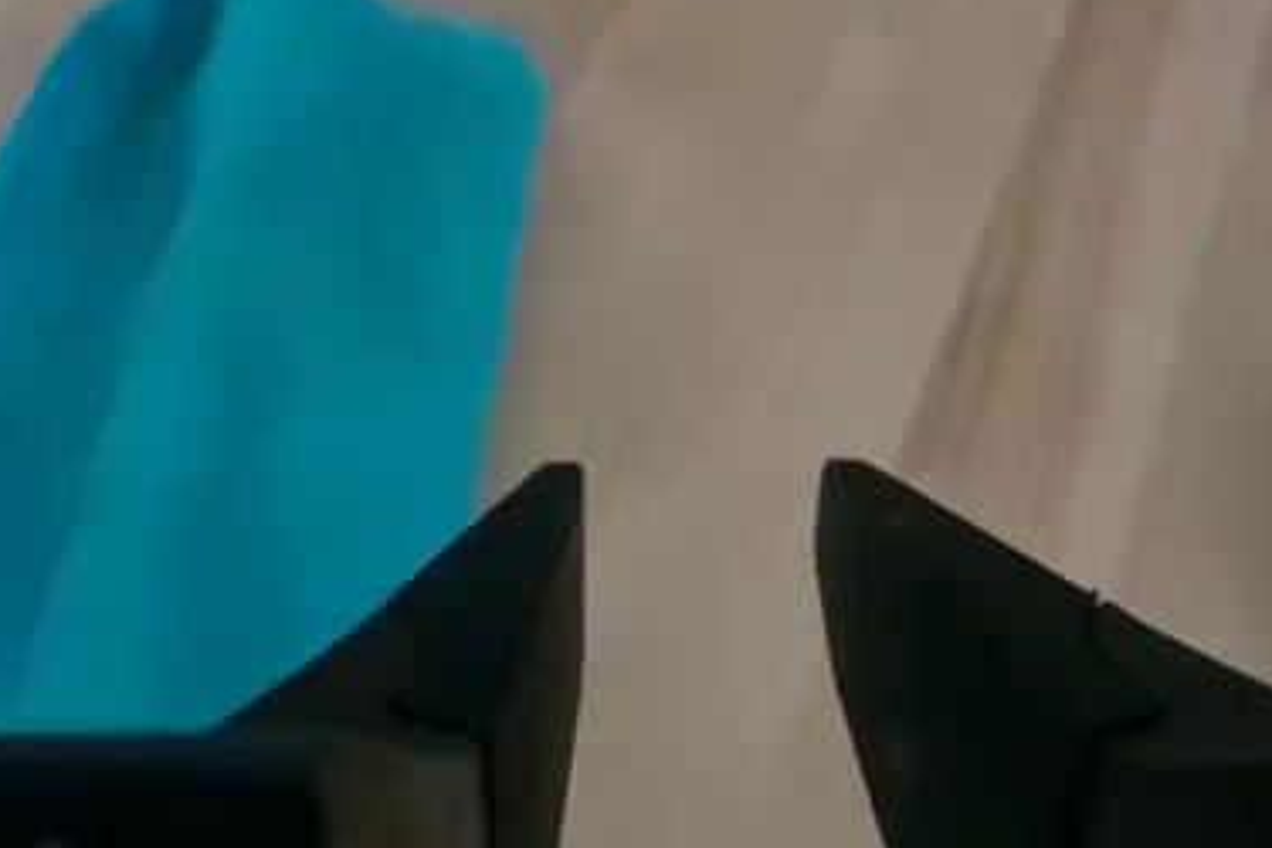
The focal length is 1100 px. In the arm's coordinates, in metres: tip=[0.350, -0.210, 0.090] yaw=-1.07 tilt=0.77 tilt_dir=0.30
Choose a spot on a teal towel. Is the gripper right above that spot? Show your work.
Teal towel: at (174, 476)
Spot straight below the gripper: (547, 645)
Gap right in the picture: about -0.067 m
Gap up in the picture: about 0.028 m
Picture right, in the arm's axes = (cos(yaw), sin(yaw)) = (cos(-1.07), sin(-1.07)) = (0.480, -0.877)
Picture up, in the arm's axes = (-sin(yaw), cos(yaw)) = (0.877, 0.480)
Move = gap right * picture right + gap up * picture up = -0.067 * (0.480, -0.877) + 0.028 * (0.877, 0.480) = (-0.008, 0.072) m
New position = tip + move = (0.350, -0.210) + (-0.008, 0.072) = (0.342, -0.138) m
Distance to move = sqrt((-0.008)^2 + 0.072^2) = 0.072 m
Lined up (within 0.02 m)? 0.072 >= 0.02, so no
